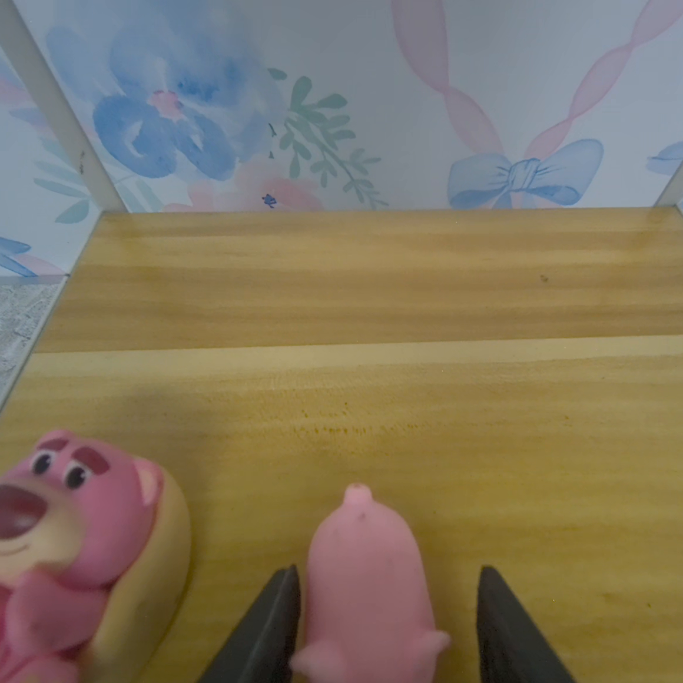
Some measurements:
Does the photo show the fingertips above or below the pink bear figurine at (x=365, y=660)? above
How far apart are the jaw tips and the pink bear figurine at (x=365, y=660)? 0.017 meters
